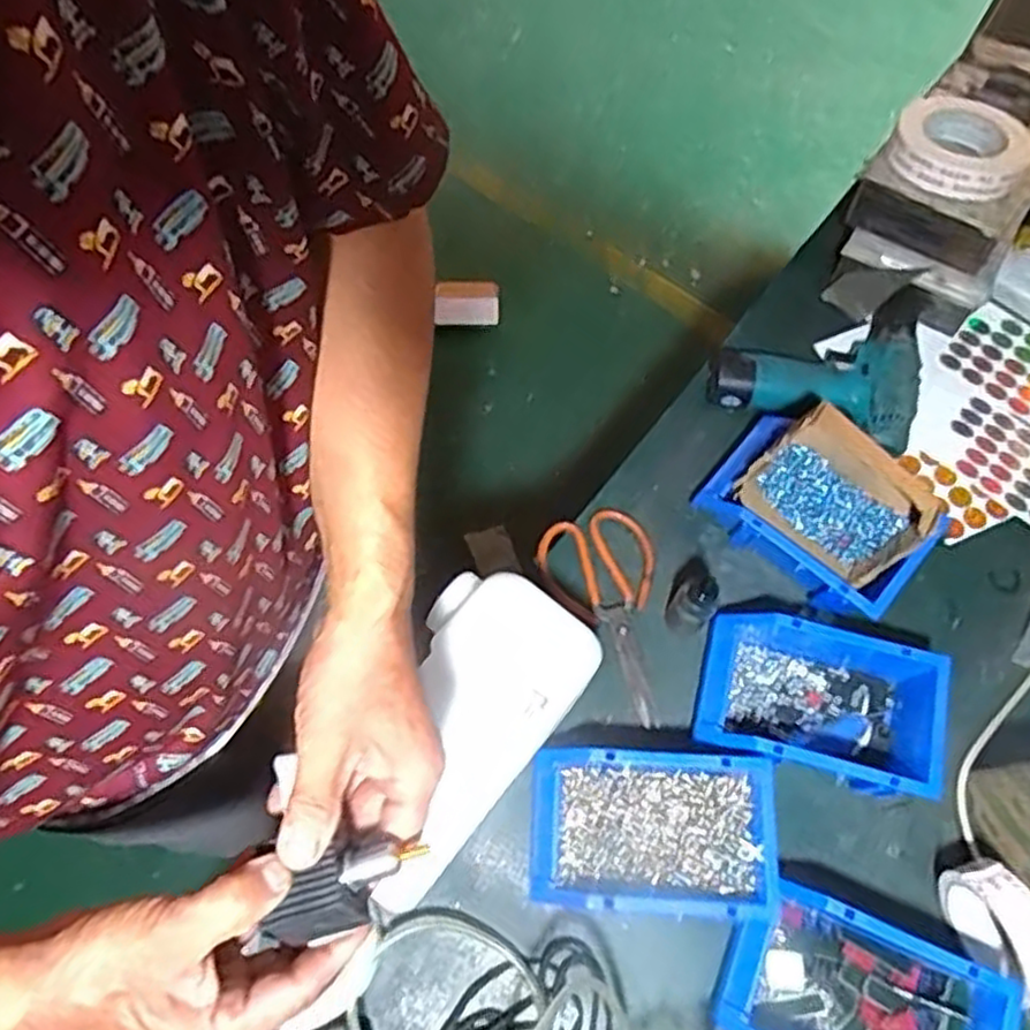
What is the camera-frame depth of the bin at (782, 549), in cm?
71.2
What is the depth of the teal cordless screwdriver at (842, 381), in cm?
81.9
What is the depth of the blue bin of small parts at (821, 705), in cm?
66.9
